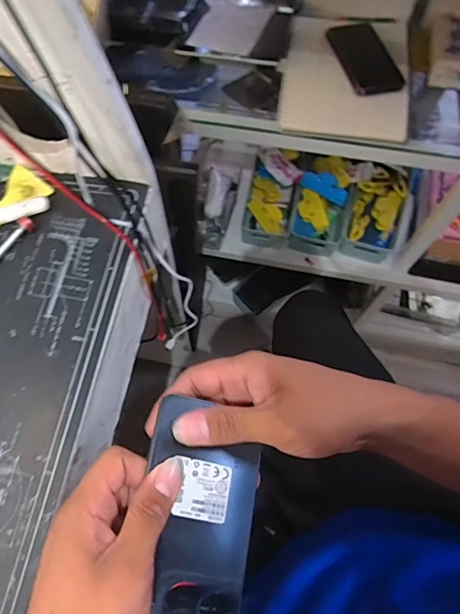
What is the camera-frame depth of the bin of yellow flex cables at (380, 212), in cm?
92.7
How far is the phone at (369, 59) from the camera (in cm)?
69.0
